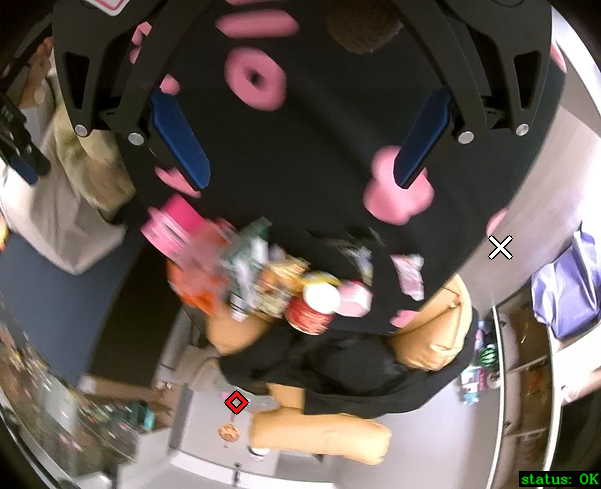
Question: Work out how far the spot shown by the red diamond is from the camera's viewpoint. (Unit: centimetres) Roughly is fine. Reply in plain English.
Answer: The z-distance from the camera to the spot shown by the red diamond is 236 centimetres.

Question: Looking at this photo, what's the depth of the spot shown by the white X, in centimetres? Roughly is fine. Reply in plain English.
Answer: From where the picture was taken, the spot shown by the white X is about 85 centimetres away.

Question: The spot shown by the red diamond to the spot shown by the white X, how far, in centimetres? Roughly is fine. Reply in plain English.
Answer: Straight-line distance, the spot shown by the red diamond to the spot shown by the white X: 309 centimetres.

